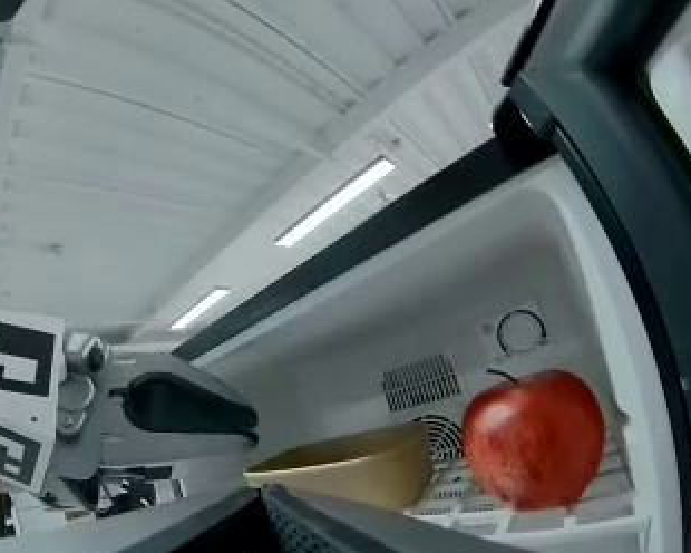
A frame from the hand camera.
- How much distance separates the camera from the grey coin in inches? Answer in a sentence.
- This photo doesn't show any grey coin.
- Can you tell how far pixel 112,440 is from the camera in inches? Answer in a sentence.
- It's 6.1 inches away.
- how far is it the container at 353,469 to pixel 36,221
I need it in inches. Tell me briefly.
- Approximately 109.2 inches.
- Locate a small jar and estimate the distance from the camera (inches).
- I can't answer that: there isn't a small jar in the photo.
